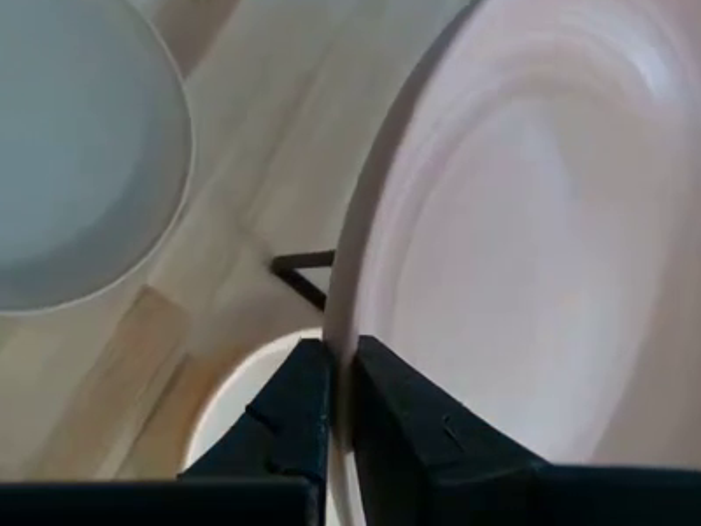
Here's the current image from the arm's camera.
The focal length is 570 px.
Give the depth of the surface at column 18, row 479 relative to the camera. Measure in centimetres. Leave out the unit.
Answer:
27.5
Report the depth value at the surface at column 228, row 6. Measure in centimetres. Leave out the unit.
Answer:
35.4
So how far away from us is the surface at column 612, row 13 in this picture (centimetres)? Leave out the unit.
Answer:
15.8
i need the depth for the surface at column 63, row 411
Measure in centimetres. Leave out the unit.
Answer:
29.0
